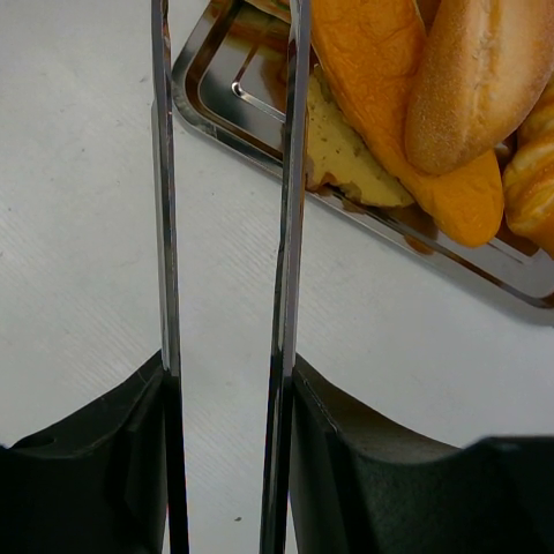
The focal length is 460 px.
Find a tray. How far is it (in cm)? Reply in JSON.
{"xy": [227, 85], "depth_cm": 32.7}
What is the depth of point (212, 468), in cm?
32.1
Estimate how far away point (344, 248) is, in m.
0.331
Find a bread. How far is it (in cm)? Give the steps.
Position in the image: (492, 51)
Opposite edges: (426, 46), (536, 101)
Size in the image = sqrt((536 - 426)**2 + (101 - 46)**2) = 123 px
True size ~ 6.3 cm
Distance = focal length * true size / size in the image = 460 * 6.3 / 123 = 23.6 cm
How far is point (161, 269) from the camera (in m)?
0.321
